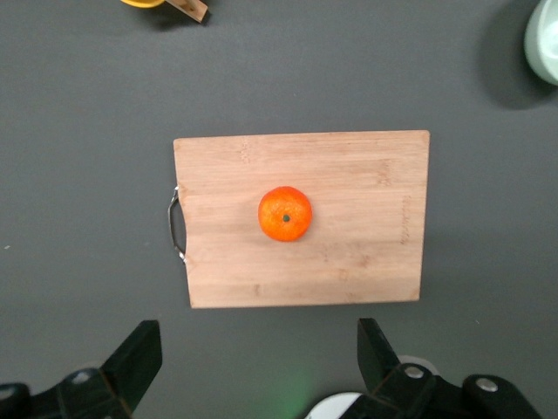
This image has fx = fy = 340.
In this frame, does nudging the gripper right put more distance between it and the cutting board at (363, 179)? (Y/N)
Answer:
N
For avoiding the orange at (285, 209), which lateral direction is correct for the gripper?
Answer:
left
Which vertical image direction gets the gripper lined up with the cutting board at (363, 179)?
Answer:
up
